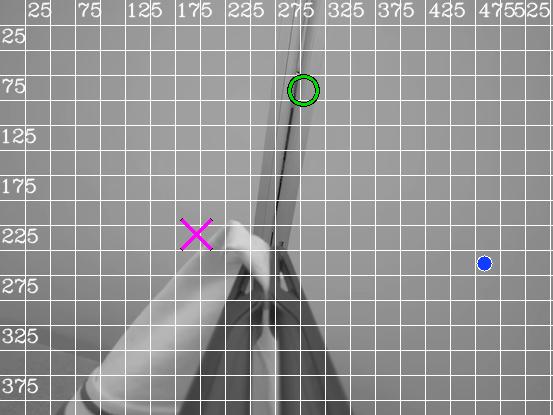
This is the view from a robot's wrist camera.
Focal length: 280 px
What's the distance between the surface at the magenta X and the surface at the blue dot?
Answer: 20.4 inches
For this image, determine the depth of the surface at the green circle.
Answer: 19.3 inches
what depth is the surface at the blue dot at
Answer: 19.1 inches
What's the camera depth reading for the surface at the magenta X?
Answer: 22.1 inches
